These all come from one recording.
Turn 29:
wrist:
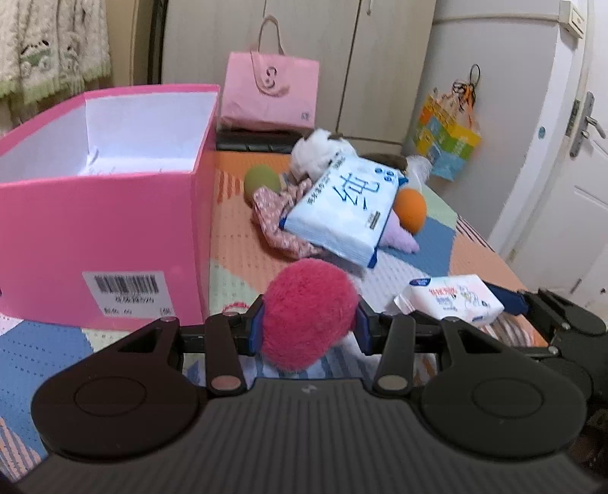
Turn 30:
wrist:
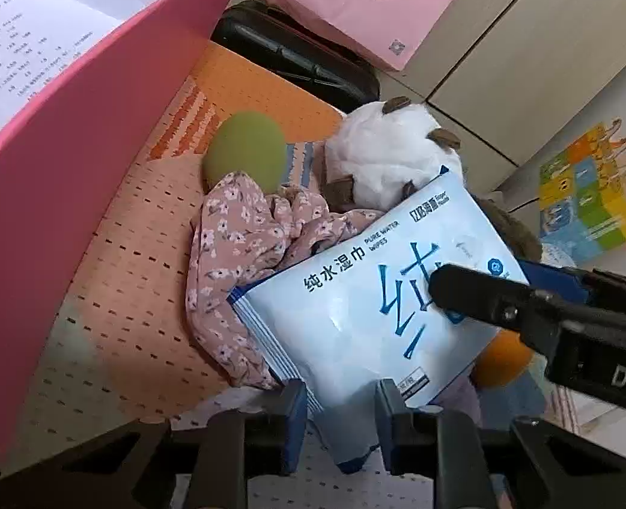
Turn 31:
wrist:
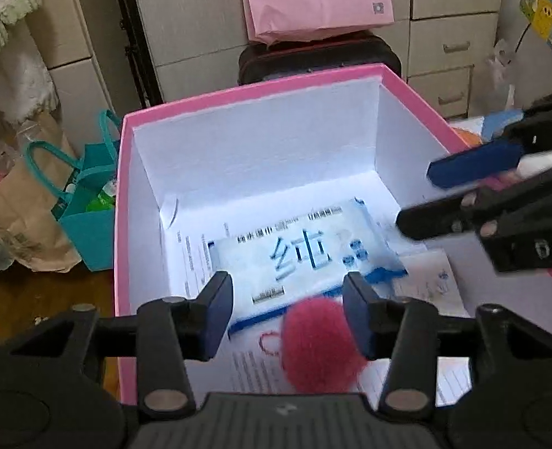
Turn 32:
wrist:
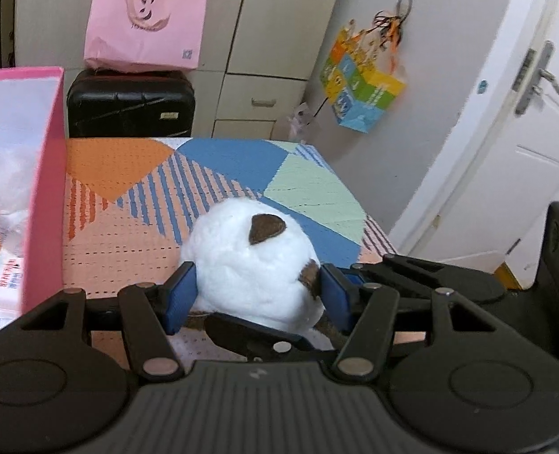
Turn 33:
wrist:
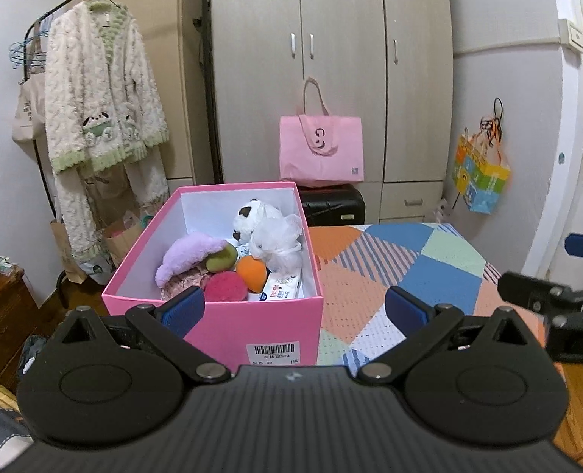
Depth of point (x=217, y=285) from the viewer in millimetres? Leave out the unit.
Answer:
354
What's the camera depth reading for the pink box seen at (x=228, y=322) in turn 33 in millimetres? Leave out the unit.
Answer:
229
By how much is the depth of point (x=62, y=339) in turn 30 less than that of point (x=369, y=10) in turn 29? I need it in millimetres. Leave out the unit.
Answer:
686
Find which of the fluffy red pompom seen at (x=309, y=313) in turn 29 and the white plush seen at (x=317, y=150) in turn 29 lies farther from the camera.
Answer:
white plush
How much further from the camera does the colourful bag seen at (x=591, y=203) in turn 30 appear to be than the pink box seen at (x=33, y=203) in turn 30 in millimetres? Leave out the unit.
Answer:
638
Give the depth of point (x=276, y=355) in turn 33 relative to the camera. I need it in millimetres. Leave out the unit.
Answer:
254
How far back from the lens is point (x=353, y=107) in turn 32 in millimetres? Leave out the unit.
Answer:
834
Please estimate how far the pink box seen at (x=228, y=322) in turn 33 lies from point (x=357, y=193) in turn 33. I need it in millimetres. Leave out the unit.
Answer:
928
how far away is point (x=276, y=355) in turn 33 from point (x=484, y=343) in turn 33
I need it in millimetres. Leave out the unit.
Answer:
219
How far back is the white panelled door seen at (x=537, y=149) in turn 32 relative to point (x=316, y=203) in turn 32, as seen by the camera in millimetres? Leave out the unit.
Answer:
417
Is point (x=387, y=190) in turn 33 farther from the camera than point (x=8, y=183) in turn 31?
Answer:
yes
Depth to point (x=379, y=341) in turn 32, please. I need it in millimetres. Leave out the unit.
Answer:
73
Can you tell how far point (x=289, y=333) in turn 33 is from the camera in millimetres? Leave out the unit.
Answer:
240
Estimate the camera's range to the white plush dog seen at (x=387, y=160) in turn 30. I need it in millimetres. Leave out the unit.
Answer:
233
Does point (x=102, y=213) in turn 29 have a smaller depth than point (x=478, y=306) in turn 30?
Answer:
yes
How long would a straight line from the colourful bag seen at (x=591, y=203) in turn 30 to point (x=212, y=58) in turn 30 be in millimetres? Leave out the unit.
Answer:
711
